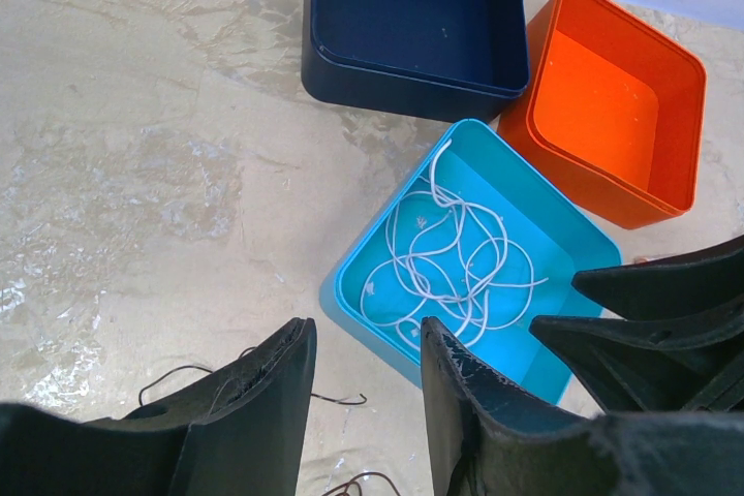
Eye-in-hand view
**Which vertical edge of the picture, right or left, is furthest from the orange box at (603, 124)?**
Left.

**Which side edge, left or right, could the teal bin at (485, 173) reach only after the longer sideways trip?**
Left.

